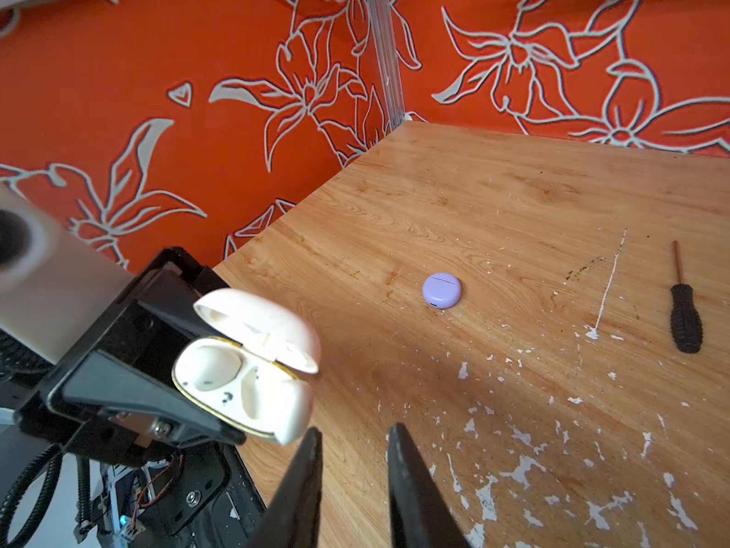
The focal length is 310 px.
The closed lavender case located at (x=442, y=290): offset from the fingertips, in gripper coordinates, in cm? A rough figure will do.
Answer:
Right by 12 cm / down by 12 cm / forward by 28 cm
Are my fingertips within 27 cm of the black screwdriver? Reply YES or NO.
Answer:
NO
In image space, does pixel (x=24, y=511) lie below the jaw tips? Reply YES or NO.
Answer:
YES
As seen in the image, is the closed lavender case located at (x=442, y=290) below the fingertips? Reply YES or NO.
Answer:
NO
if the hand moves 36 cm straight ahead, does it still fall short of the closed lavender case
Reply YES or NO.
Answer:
NO
